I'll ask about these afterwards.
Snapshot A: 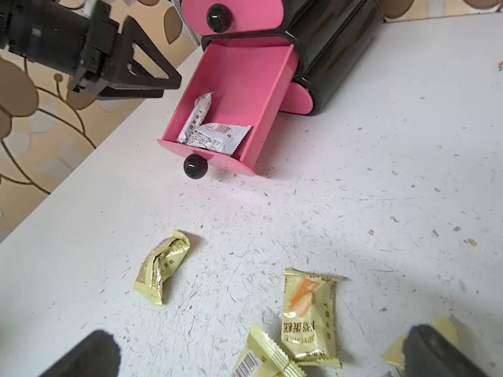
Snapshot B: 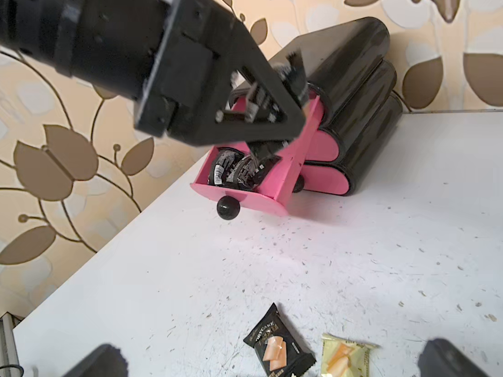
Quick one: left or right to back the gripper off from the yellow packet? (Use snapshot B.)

left

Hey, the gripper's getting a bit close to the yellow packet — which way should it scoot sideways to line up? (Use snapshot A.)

left

